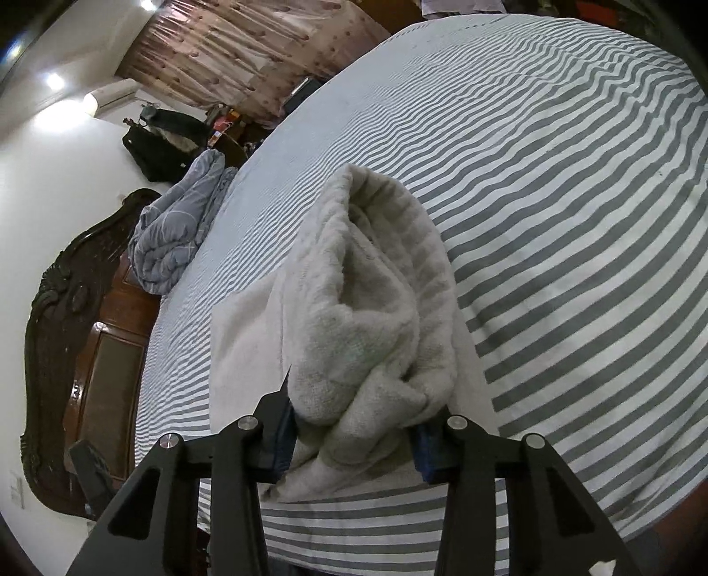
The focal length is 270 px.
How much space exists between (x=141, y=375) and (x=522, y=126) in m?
1.502

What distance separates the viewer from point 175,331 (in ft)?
2.299

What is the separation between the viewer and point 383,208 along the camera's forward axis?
4.94 inches

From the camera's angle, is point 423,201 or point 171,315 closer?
point 423,201

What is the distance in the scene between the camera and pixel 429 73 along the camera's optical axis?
1.139 ft

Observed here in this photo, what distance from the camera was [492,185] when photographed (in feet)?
0.588

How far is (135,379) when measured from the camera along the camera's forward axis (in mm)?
945

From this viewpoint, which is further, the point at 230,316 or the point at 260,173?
the point at 260,173

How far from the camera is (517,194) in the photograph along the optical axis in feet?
0.530

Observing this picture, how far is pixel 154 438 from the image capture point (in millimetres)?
543

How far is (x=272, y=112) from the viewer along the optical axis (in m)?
2.610

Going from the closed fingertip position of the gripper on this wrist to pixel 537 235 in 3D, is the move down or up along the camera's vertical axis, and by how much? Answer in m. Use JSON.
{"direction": "up", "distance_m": 0.079}

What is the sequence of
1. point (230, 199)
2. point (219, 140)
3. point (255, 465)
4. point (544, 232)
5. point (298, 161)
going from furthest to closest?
point (219, 140) > point (230, 199) > point (298, 161) > point (544, 232) > point (255, 465)

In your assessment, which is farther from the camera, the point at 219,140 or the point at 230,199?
the point at 219,140

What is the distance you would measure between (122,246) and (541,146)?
1.950 m

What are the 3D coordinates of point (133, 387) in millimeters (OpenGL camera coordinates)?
(-1019, -404, -918)

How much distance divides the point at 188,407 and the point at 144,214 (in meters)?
0.944

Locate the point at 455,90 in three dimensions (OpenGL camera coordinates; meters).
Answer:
(0.141, 0.287, -0.270)

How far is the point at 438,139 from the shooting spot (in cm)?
25.0

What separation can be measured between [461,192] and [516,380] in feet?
0.500

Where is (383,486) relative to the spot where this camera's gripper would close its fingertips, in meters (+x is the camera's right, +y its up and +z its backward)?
(0.020, -0.085, -0.019)

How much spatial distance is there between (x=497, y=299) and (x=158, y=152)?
264.4cm

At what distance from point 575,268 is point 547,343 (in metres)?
0.049

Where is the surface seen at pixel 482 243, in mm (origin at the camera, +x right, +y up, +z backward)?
(90, 39, -171)

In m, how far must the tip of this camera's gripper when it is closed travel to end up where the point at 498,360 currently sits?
0.083

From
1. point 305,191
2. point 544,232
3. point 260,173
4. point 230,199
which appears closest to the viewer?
point 544,232

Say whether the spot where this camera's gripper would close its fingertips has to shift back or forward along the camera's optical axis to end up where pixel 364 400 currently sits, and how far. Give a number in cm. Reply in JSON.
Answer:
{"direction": "back", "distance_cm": 5.1}
